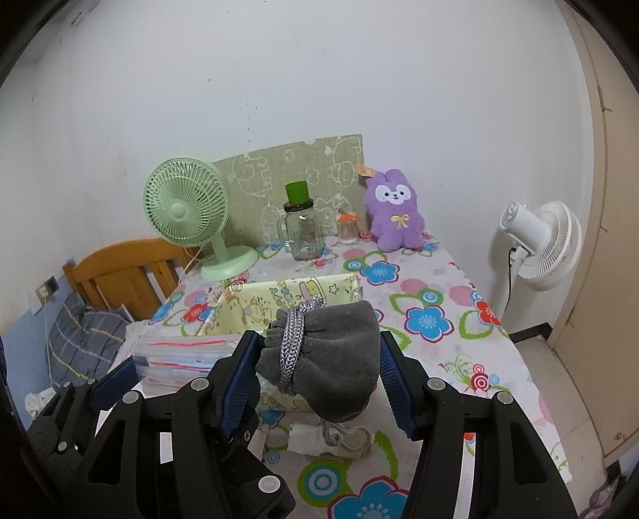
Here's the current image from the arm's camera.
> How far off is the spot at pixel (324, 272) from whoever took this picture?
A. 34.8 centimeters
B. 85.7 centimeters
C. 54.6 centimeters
C
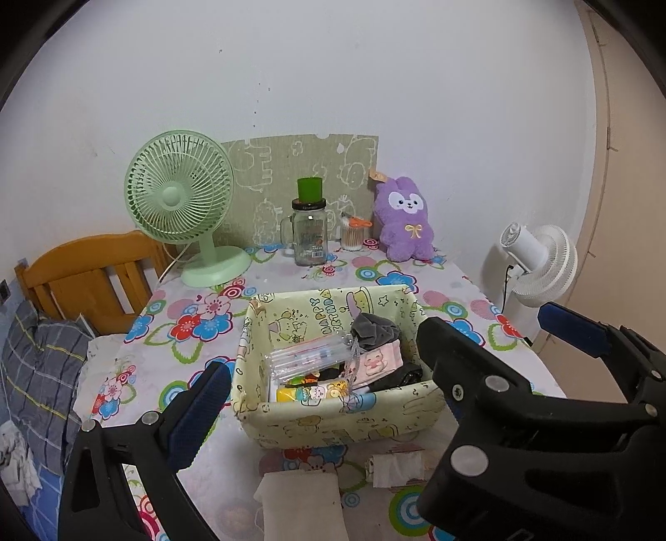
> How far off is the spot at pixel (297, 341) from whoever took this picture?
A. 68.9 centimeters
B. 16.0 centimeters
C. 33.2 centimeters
C
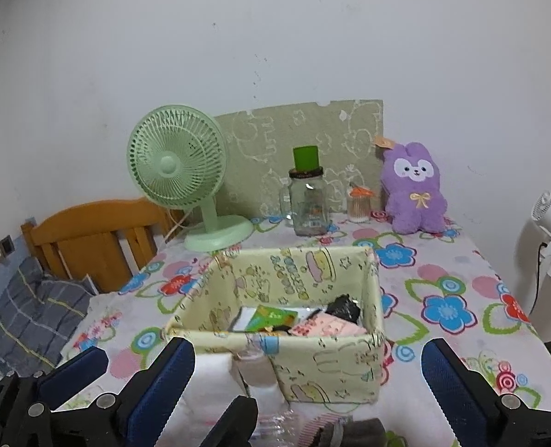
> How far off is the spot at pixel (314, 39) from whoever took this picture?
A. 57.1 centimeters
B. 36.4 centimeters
A
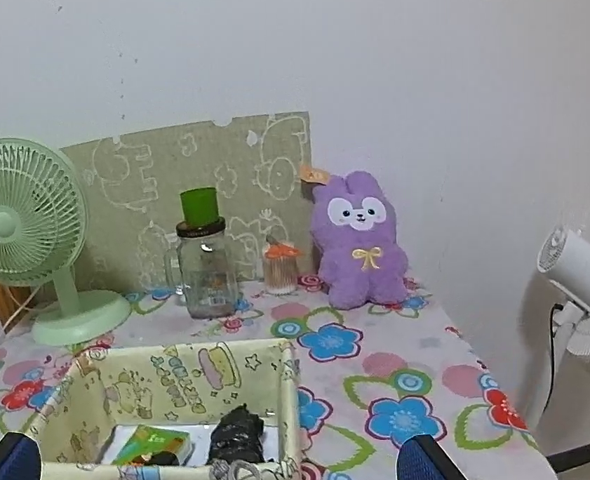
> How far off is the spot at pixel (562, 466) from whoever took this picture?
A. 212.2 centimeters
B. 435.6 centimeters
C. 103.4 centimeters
C
